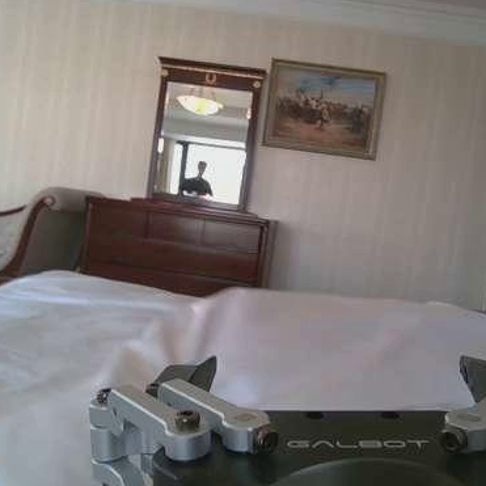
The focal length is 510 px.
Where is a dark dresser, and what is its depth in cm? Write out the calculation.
Location: (180, 248)
Edge pixels: (87, 234), (268, 261)
Size in pixels = √((268 - 87)² + (261 - 234)²) = 183 px
Actual size ≈ 114.7 cm
Distance = focal length · actual size / size in pixels = 510 · 114.7 / 183 = 319.7 cm
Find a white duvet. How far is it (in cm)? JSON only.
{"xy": [4, 366], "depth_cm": 84.4}
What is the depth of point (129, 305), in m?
1.354
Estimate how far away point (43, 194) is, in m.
2.943
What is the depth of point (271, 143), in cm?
359.3
